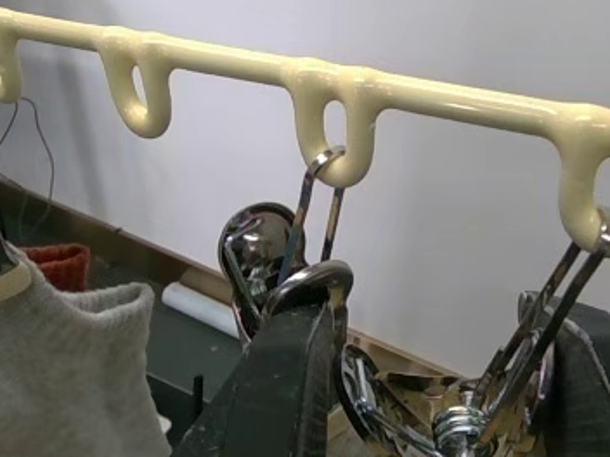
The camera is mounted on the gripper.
- distance camera pixel 304,431
(Unit: meters)
- 0.070 m
- How far is pixel 349,402 away from pixel 581,328? (Unit: meters)
- 0.035 m
- how far away is pixel 58,334 from pixel 116,412
(Unit: meters)
- 0.038 m
- Pixel 359,106 or pixel 116,412, which one's closer?
- pixel 359,106
- I want to know how far pixel 58,334 is from the camera. (Unit: meters)
- 0.180 m
- Measure the straight-line distance from pixel 519,442 to pixel 304,431. (Unit: meters)
- 0.035 m
- What is the distance between the camera and pixel 349,402? (Unit: meters)
- 0.097 m
